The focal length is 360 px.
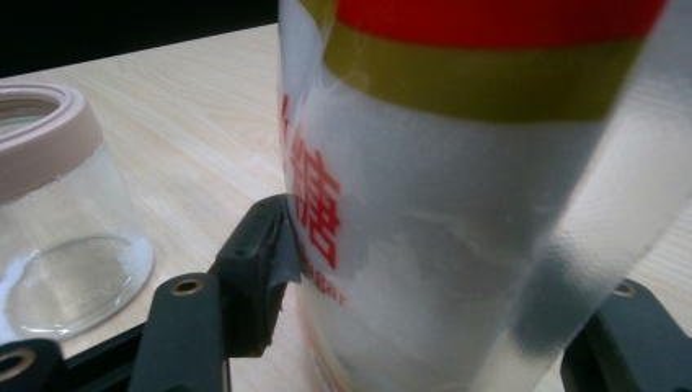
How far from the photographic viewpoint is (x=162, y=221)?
22.7 cm

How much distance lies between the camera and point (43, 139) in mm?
121

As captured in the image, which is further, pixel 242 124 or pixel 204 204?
pixel 242 124

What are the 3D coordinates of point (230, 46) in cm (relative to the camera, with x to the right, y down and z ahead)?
(-17.3, -22.6, 53.5)

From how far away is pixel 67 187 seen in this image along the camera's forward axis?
0.13m

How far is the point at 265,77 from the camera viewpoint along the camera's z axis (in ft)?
1.40

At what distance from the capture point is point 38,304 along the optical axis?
146mm

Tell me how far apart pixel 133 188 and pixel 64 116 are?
0.14 m

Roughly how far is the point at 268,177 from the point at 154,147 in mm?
118

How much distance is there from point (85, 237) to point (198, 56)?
426mm

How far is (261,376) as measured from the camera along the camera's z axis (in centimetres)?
14.6

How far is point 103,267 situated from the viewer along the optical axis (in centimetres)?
15.7

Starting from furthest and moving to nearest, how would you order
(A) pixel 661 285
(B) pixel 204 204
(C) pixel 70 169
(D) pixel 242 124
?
(D) pixel 242 124 > (B) pixel 204 204 > (A) pixel 661 285 > (C) pixel 70 169

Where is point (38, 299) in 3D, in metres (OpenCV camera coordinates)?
(-0.126, 0.043, 0.145)

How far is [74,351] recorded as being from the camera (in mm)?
155

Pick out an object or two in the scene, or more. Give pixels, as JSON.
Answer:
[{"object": "bag", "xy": [457, 203]}]

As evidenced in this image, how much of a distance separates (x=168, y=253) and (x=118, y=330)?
49 mm

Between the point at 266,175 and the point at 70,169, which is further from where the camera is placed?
the point at 266,175
